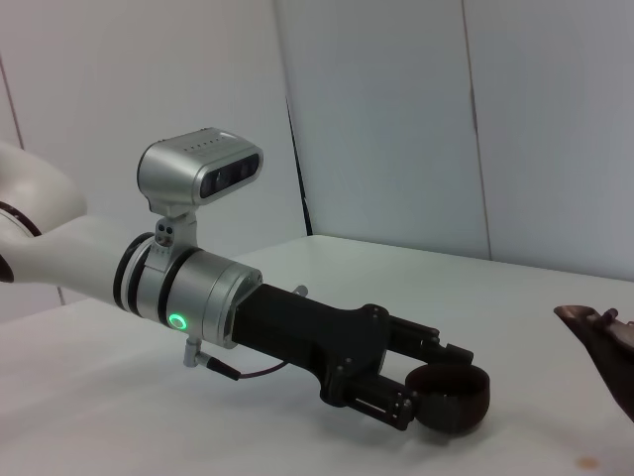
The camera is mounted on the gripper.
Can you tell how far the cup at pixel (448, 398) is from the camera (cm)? 36.8
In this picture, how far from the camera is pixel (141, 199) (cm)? 88.8
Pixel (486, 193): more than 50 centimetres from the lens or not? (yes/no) yes
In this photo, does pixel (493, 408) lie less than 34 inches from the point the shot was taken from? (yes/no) yes
